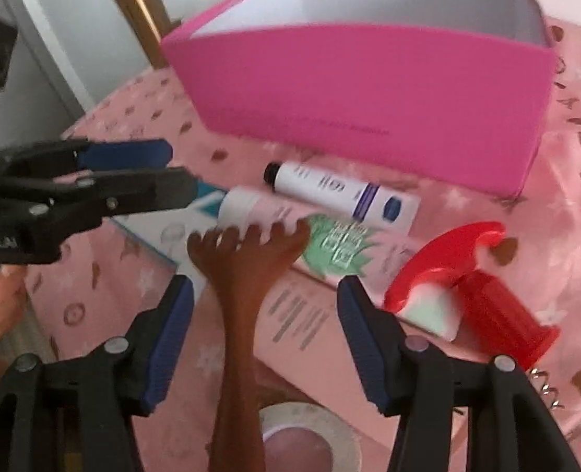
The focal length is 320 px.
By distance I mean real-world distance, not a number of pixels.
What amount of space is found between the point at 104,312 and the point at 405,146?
8.71 inches

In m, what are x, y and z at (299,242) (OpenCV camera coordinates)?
(0.004, 0.003, 0.151)

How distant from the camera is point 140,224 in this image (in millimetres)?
206

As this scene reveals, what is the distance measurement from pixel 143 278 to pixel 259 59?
16.4 centimetres

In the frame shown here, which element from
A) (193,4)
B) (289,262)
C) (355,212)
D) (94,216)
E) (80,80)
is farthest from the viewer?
(80,80)

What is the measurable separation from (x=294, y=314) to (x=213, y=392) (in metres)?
0.06

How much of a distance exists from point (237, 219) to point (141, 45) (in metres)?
0.46

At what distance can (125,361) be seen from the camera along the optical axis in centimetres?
6.6

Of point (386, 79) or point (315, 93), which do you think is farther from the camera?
point (315, 93)

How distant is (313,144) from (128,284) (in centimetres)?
16.6

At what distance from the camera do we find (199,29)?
247 millimetres

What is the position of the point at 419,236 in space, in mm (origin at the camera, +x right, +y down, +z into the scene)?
(72, 2, 170)

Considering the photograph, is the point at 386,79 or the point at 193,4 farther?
the point at 193,4

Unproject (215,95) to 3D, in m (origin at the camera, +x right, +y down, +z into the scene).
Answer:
(-0.061, -0.116, 0.243)

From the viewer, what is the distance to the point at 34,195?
3.22 inches

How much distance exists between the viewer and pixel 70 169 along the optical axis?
0.15 m

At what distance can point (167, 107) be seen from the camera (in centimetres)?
35.3

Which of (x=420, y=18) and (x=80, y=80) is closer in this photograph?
(x=420, y=18)

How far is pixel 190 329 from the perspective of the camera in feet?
0.54

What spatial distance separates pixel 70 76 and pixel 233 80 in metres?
1.35

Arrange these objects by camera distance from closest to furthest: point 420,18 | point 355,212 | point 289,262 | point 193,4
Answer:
1. point 289,262
2. point 355,212
3. point 420,18
4. point 193,4

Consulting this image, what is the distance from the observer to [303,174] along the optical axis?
194mm

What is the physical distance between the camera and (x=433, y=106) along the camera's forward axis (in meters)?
0.15
